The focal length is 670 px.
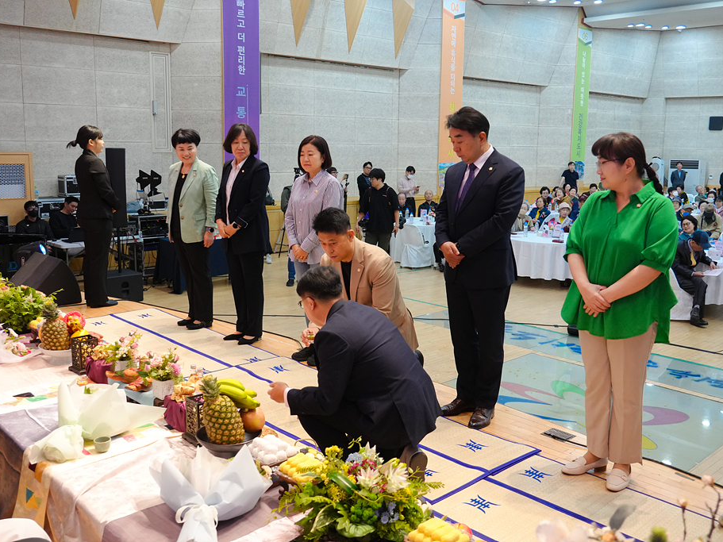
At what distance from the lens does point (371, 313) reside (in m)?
2.23

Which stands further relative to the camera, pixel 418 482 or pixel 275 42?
pixel 275 42

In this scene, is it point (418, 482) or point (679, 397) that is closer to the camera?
point (418, 482)

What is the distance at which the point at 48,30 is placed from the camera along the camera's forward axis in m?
8.44

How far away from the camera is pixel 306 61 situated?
11075 mm

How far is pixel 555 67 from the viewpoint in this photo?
15693 millimetres

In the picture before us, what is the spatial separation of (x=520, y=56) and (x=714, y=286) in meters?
9.29

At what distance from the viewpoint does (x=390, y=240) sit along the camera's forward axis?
988 centimetres

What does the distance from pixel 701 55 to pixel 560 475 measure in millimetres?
17889

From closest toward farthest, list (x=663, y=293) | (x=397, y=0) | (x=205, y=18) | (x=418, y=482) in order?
1. (x=418, y=482)
2. (x=663, y=293)
3. (x=205, y=18)
4. (x=397, y=0)

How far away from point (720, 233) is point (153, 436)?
8704 millimetres

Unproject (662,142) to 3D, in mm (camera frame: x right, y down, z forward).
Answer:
(8499, -3633, 18916)

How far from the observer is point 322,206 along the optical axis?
429 centimetres

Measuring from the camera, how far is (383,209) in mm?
8384

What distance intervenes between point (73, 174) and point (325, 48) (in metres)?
4.66

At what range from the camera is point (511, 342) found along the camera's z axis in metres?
5.57

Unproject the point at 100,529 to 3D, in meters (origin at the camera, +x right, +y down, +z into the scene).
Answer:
(-0.65, 0.64, 1.66)

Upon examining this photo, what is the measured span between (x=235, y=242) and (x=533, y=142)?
495 inches

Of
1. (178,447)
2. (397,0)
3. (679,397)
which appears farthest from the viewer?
(397,0)

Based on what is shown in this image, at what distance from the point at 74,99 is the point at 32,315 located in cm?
644

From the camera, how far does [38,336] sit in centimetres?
313

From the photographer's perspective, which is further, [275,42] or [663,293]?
[275,42]

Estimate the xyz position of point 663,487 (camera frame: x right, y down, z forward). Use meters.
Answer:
(1.22, 0.88, 2.72)
